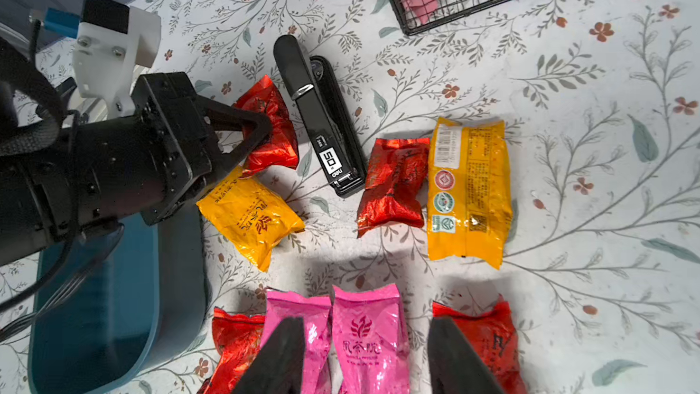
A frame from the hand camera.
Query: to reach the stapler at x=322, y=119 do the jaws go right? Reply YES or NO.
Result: NO.
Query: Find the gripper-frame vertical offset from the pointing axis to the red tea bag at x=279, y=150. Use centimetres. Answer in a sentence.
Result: The TCP, moving up or down in the gripper's frame to center on the red tea bag at x=279, y=150, needs to go 3.6 cm down.
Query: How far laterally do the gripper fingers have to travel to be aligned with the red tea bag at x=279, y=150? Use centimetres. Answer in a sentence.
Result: The arm's lateral step to align the jaws with the red tea bag at x=279, y=150 is 8.1 cm to the left.
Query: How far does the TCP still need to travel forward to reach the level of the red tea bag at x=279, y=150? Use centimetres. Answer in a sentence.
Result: In the pointing direction, the distance still to close between the jaws and the red tea bag at x=279, y=150 is 18.9 cm.
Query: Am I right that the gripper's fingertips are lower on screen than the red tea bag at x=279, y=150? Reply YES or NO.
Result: YES.
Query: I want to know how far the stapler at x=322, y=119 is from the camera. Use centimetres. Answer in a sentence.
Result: Relative to the camera, the stapler at x=322, y=119 sits at a depth of 29.4 cm.
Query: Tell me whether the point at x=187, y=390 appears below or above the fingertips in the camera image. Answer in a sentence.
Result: In the camera image, the point at x=187, y=390 is below the fingertips.
